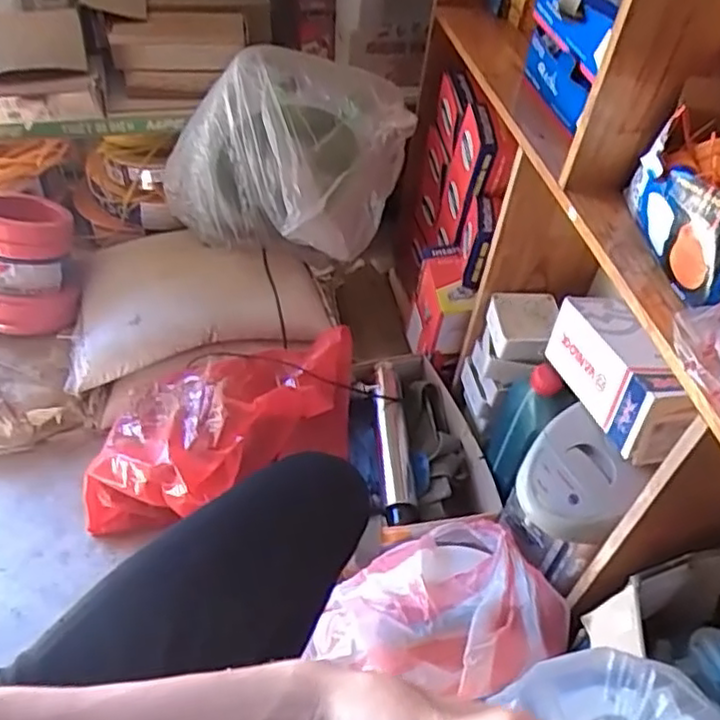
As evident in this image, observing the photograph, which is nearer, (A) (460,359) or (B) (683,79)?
(B) (683,79)

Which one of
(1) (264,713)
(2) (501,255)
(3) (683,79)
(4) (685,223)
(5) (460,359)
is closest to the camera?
(1) (264,713)

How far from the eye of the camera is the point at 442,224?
56.07 inches

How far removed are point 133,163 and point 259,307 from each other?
440mm

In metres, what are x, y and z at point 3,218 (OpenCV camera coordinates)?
(-0.695, -0.276, 1.344)

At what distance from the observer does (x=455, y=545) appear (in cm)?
99.9

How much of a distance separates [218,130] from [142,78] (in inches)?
11.24

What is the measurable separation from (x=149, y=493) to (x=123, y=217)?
0.703 m

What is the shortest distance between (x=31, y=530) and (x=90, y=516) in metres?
0.112

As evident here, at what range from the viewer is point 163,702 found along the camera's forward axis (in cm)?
34.3

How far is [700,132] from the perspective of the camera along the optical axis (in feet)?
2.559

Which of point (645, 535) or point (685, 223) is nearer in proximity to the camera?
point (685, 223)

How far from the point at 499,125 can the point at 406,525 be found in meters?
0.706

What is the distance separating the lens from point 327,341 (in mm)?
1289

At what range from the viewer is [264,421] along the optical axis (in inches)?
46.64

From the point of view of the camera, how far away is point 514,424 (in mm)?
1090

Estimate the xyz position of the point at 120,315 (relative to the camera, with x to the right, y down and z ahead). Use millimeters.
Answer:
(-480, -89, 1376)

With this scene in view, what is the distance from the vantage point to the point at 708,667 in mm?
737

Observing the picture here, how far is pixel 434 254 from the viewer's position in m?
1.317

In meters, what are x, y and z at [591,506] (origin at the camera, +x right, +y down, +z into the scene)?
(0.286, 0.181, 0.834)

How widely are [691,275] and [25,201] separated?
1345 mm

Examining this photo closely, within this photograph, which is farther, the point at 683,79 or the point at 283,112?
the point at 283,112

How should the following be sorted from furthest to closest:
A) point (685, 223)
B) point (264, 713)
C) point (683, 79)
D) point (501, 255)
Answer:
point (501, 255) > point (683, 79) > point (685, 223) > point (264, 713)
